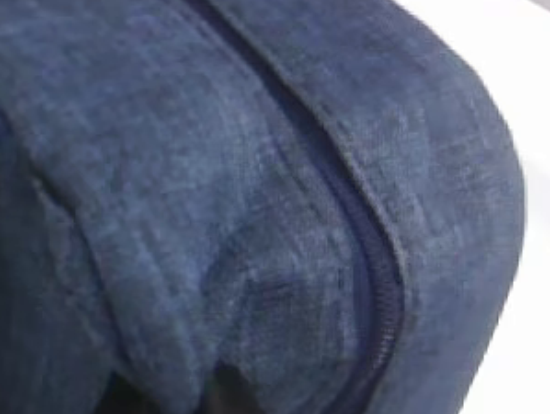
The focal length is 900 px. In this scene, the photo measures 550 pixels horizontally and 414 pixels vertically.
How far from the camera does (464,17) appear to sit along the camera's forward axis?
62.4cm

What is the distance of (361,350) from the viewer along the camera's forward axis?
0.118 m

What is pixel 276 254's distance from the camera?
110 mm

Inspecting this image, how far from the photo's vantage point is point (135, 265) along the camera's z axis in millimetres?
94

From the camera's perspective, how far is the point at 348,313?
0.381ft

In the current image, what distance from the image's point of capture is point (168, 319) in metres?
0.095

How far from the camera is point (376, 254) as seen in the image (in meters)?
0.116

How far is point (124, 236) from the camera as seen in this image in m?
0.093

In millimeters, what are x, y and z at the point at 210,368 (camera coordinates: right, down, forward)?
(-7, 18, 102)

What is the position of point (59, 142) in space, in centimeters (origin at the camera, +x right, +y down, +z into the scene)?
(-2.3, -0.7, 9.4)

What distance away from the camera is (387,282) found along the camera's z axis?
0.117 m

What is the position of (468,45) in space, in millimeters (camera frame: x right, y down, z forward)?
(122, -104, 601)
